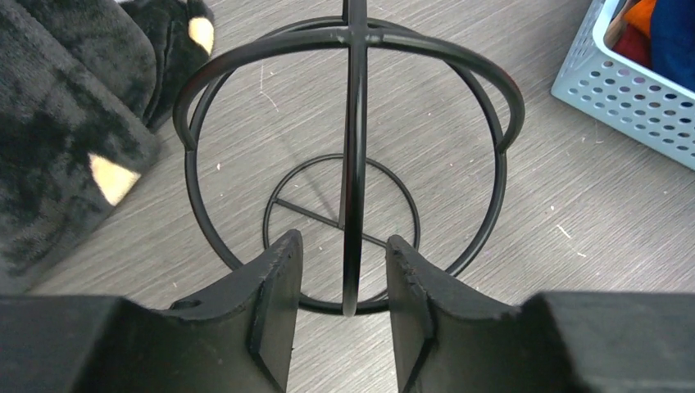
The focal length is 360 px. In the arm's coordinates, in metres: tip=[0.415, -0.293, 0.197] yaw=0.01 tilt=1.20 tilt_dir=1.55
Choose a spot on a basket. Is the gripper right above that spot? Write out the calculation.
Basket: at (621, 93)
Where the gripper would land: (341, 241)
Gap right in the image ≈ 0.267 m
Gap up in the image ≈ 0.165 m
Image right, in the arm's axes = (cos(yaw), sin(yaw)) = (cos(0.01), sin(0.01)) = (1.000, 0.010)
Image up, in the arm's axes = (-sin(yaw), cos(yaw)) = (-0.010, 1.000)
Move = gap right · image right + gap up · image up = 0.267 · (1.000, 0.010) + 0.165 · (-0.010, 1.000) = (0.265, 0.168) m
Goal = tip + move = (0.415, -0.293) + (0.265, 0.168) = (0.680, -0.125) m
Distance to move = √(0.265² + 0.168²) = 0.314 m
Lined up (within 0.02 m)? 0.314 ≥ 0.02, so no
